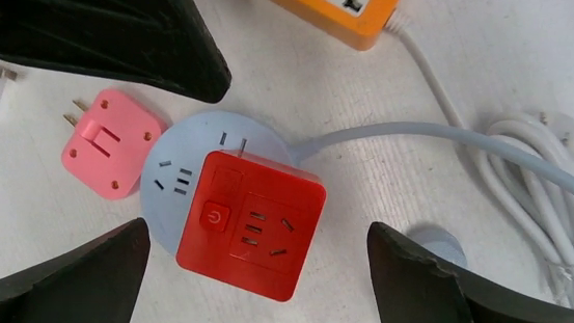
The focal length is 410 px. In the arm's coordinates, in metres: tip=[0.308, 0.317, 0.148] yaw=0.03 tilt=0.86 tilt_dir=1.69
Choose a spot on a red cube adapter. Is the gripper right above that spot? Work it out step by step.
Red cube adapter: at (256, 207)
Going straight down, the gripper lands at: (269, 218)
Offset right in the picture: about -0.006 m
Offset up in the picture: about 0.005 m
Picture right, in the arm's axes = (cos(yaw), sin(yaw)) = (cos(0.03), sin(0.03)) = (1.000, 0.030)
Picture up, in the arm's axes = (-sin(yaw), cos(yaw)) = (-0.030, 1.000)
Move = offset right * picture right + offset up * picture up = -0.006 * (1.000, 0.030) + 0.005 * (-0.030, 1.000) = (-0.006, 0.005) m
Goal = tip + move = (0.308, 0.317) + (-0.006, 0.005) = (0.302, 0.322) m
Distance to move = sqrt((-0.006)^2 + 0.005^2) = 0.008 m
Lined up (within 0.02 m)? 0.008 < 0.02, so yes
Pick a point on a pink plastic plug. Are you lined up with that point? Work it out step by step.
Pink plastic plug: at (115, 134)
Going straight down, the gripper lands at: (269, 218)
Offset right in the picture: about -0.111 m
Offset up in the picture: about 0.044 m
Picture right, in the arm's axes = (cos(yaw), sin(yaw)) = (cos(0.03), sin(0.03)) = (1.000, 0.030)
Picture up, in the arm's axes = (-sin(yaw), cos(yaw)) = (-0.030, 1.000)
Move = offset right * picture right + offset up * picture up = -0.111 * (1.000, 0.030) + 0.044 * (-0.030, 1.000) = (-0.112, 0.041) m
Goal = tip + move = (0.308, 0.317) + (-0.112, 0.041) = (0.196, 0.358) m
Distance to move = sqrt((-0.112)^2 + 0.041^2) = 0.119 m
Lined up (within 0.02 m)? 0.119 >= 0.02, so no
